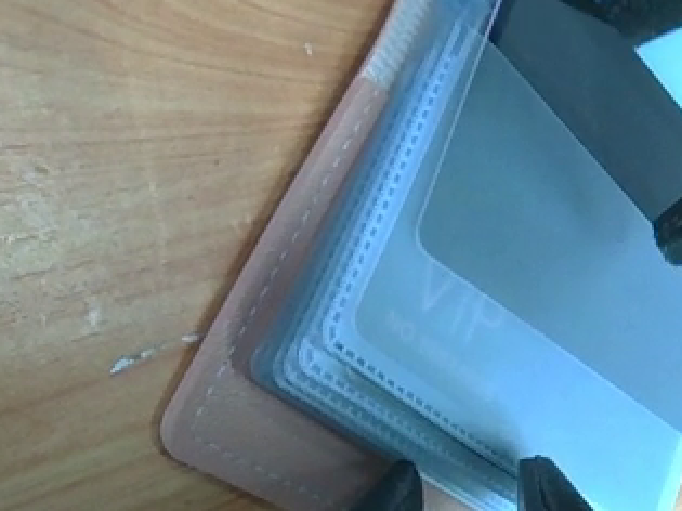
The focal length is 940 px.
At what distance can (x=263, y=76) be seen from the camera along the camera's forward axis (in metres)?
0.13

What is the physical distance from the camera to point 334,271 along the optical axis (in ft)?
0.41

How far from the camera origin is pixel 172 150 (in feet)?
0.41

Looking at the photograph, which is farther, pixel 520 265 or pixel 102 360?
pixel 520 265

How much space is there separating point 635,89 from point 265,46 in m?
0.07

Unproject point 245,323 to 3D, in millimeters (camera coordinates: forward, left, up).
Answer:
(132, 13, -10)

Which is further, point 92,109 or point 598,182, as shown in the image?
point 598,182

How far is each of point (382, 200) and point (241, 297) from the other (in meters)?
0.02

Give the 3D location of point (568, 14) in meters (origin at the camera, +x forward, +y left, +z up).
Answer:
(0.152, -0.037, 0.039)

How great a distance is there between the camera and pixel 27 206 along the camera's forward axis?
0.11 meters

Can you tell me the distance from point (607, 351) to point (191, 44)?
8.5 cm

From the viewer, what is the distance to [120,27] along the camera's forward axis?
11.9cm

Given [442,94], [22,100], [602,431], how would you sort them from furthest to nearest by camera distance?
[602,431] → [442,94] → [22,100]

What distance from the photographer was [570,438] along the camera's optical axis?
15.3 cm

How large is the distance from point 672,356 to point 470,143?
0.07 metres

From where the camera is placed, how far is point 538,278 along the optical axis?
0.15m

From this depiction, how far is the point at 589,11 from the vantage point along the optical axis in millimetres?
155

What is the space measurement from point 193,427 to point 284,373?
15mm

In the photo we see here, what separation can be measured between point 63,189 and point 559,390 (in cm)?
8.2

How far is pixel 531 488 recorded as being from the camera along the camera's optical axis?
0.12 meters

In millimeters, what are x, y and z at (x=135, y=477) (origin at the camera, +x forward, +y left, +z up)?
(124, 26, -29)

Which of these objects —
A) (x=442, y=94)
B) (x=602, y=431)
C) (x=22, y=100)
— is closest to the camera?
(x=22, y=100)
